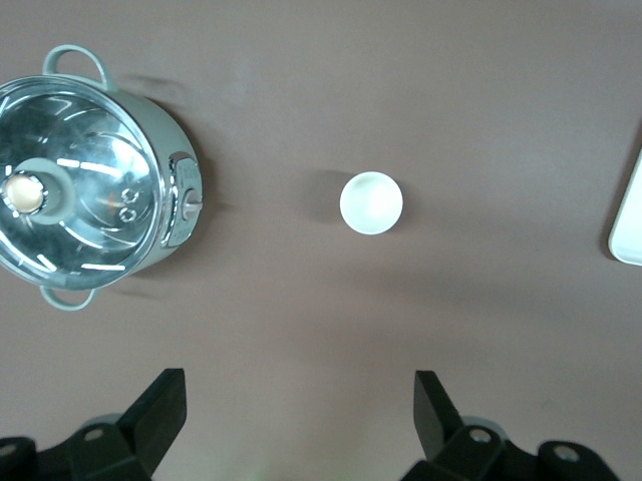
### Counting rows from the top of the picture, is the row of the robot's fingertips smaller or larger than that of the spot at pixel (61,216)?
larger

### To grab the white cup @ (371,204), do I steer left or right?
right

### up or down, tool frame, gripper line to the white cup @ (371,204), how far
8.4 cm up

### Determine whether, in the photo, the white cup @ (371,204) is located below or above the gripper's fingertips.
above

